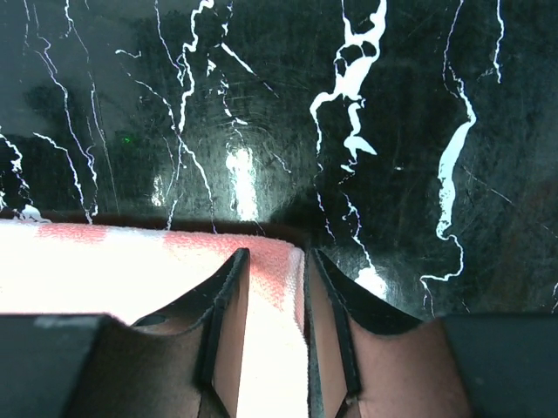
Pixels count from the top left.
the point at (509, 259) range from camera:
0.141 metres
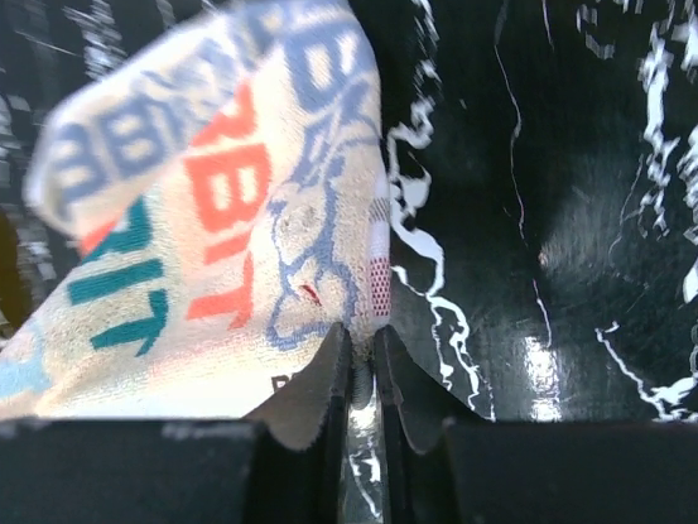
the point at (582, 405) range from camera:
0.248 metres
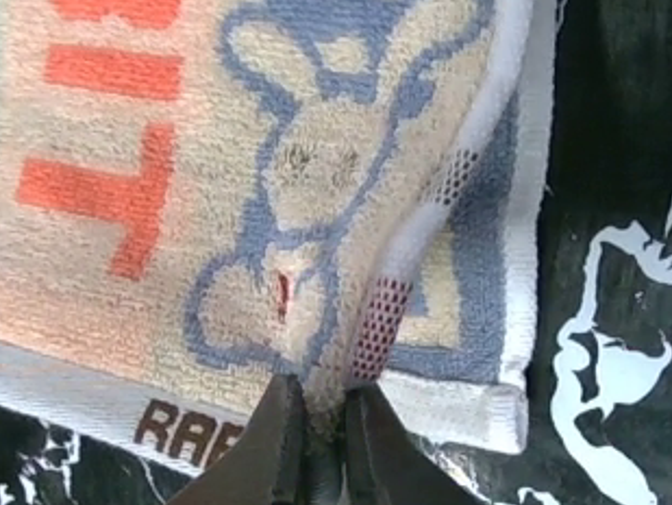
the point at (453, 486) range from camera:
0.094 metres
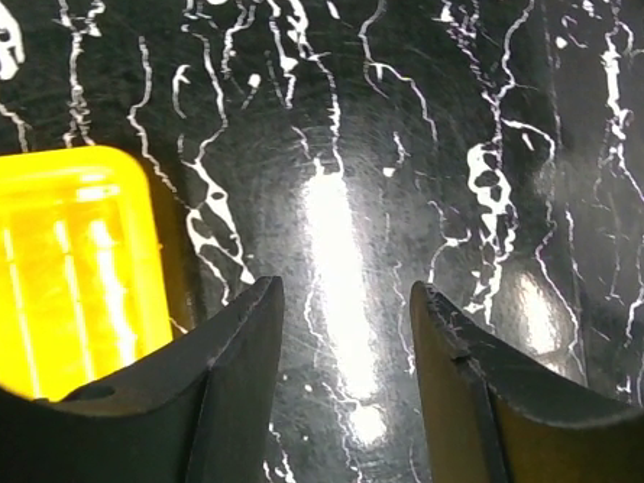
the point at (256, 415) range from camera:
0.111 metres
